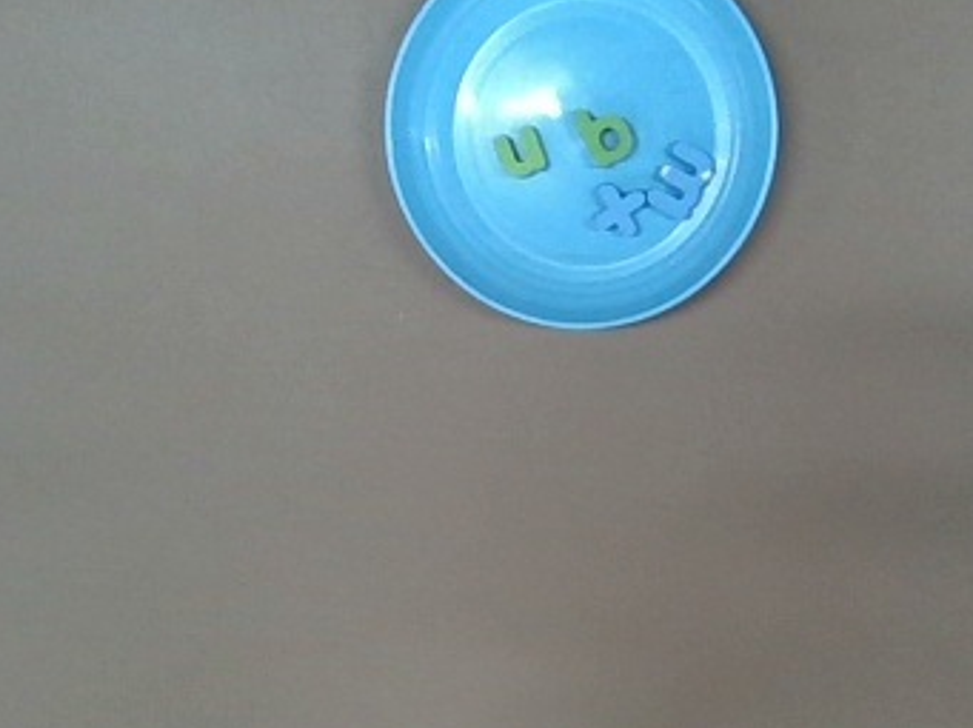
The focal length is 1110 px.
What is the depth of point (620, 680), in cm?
65.1
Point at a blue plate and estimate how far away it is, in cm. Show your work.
Pixel: (580, 89)
Edge pixels: (386, 127), (777, 127)
Size in the image = 777 - 386 = 391 px
Real size ≈ 20.0 cm
Distance from the camera = focal length · real size / size in the image = 1110 · 20.0 / 391 = 56.8 cm
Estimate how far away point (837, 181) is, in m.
0.586
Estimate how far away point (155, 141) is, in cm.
59.1
